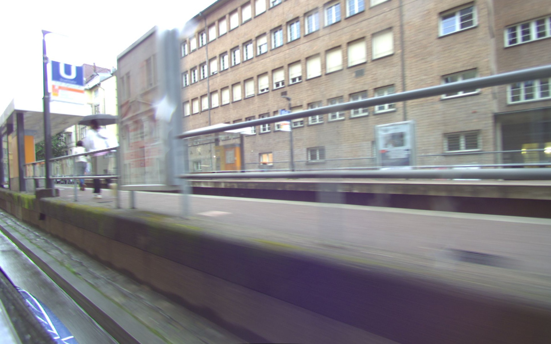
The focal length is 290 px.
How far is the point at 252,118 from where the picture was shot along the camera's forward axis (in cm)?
219

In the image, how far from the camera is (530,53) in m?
1.20

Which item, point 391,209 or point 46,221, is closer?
point 391,209

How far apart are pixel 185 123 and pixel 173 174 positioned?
1.89 ft

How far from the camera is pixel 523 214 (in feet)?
8.90

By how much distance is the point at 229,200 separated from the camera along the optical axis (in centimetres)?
501

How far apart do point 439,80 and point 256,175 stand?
1412mm

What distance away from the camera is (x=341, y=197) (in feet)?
36.7

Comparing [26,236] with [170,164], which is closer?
[170,164]

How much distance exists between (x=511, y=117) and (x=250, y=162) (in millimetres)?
17695

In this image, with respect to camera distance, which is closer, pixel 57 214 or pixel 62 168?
pixel 57 214

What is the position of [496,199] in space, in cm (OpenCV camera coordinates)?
(631, 78, 803)

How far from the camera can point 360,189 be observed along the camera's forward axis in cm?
990

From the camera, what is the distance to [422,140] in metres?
1.56

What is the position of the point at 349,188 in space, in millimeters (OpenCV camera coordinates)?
(2799, 591, 10214)

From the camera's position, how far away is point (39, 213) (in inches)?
258

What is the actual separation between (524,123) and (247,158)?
21.4 metres

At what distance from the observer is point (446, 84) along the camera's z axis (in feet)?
4.69

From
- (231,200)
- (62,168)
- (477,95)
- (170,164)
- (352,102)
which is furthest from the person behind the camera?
(62,168)

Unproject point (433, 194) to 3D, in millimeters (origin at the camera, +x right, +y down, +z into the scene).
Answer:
(4770, 681, 8408)

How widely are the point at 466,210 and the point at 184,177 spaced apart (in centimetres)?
299

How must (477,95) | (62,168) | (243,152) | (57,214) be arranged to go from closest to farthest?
(243,152) < (57,214) < (477,95) < (62,168)

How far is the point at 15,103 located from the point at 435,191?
13.0m
